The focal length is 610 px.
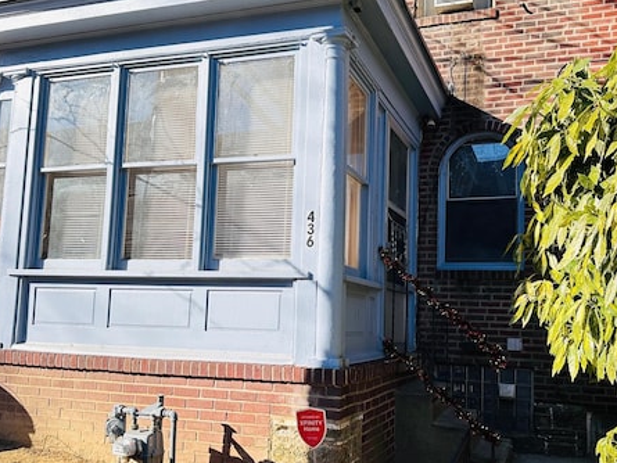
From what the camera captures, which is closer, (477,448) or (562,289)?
(562,289)

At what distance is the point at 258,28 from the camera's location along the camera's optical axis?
518cm

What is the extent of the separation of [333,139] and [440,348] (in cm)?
339

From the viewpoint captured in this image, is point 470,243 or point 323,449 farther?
point 470,243

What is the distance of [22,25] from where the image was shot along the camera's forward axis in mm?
5710

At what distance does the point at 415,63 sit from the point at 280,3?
1.70m

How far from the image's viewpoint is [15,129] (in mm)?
6046

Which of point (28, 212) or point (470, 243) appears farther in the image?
point (470, 243)

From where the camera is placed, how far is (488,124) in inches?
285

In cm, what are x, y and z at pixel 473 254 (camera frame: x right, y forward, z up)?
(195, 719, -27)

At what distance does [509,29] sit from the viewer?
7.34 meters

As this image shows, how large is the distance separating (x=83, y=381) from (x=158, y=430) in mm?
1167

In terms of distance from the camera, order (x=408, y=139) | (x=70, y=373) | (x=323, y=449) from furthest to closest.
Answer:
(x=408, y=139) > (x=70, y=373) > (x=323, y=449)

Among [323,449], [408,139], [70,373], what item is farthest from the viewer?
[408,139]

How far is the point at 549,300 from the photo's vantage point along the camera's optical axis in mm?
3607

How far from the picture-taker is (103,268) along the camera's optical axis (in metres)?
5.40

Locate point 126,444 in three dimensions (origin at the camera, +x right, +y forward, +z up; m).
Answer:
(-1.27, 4.30, -1.49)

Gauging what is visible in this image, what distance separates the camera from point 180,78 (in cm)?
550

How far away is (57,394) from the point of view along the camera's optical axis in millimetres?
5394

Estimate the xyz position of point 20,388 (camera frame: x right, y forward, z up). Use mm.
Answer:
(-2589, 5584, -1417)

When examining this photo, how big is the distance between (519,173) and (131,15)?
175 inches

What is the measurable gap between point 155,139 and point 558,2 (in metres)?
4.98

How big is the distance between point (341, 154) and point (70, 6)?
2814 mm
